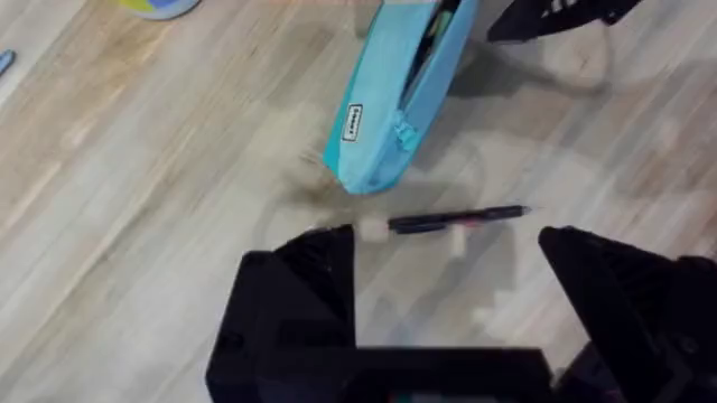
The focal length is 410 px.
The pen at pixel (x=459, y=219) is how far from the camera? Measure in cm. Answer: 39.0
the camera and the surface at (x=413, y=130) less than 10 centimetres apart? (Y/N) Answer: N
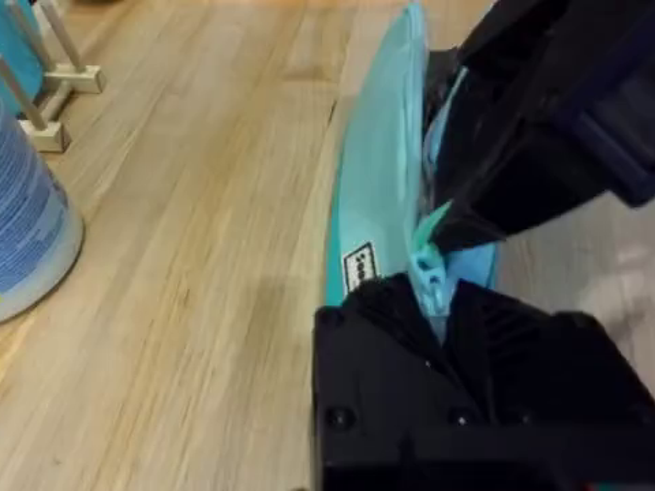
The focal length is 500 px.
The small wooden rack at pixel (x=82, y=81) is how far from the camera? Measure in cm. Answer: 38.2
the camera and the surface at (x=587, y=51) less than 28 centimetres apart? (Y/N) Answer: Y
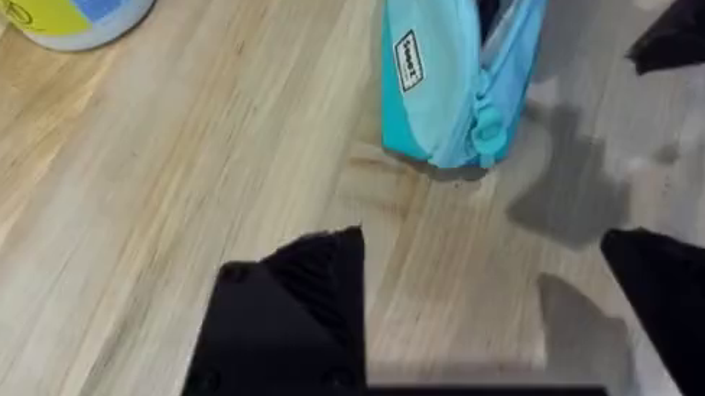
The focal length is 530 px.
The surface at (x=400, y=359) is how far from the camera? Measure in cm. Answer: 28.5
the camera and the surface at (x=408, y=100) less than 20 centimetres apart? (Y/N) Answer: N
